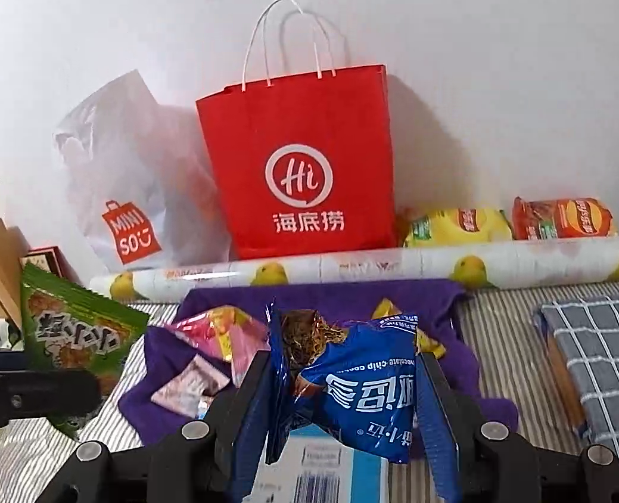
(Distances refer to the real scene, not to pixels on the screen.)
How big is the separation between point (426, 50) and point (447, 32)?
41 millimetres

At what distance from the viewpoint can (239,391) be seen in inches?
3.72

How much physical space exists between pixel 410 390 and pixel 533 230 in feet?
1.544

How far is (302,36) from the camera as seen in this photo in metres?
0.451

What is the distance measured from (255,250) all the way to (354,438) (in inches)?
17.28

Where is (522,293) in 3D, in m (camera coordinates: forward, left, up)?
(0.418, -0.274, -0.053)

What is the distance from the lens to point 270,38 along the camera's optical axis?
45.8 centimetres

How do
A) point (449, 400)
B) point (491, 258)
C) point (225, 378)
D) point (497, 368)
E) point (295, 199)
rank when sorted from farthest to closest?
point (295, 199), point (491, 258), point (225, 378), point (497, 368), point (449, 400)

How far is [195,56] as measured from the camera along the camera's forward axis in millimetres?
485

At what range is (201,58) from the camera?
48.5 cm

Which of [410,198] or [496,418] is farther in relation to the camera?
[410,198]

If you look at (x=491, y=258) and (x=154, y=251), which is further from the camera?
(x=154, y=251)

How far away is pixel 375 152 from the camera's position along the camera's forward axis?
414 millimetres

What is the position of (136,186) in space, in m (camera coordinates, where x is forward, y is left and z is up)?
(0.454, 0.234, 0.088)

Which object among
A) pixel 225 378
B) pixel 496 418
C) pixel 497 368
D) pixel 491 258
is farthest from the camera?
pixel 491 258

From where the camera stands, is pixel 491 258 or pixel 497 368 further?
pixel 491 258

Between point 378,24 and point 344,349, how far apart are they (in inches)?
18.43

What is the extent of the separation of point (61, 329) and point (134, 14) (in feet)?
1.793

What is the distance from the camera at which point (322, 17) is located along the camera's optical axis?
43.1 centimetres

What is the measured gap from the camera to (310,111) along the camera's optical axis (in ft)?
1.309

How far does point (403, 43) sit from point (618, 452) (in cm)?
52.6

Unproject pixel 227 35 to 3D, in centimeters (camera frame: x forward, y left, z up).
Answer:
(46.1, 12.6, 31.3)

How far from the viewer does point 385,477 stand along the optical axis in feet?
0.697
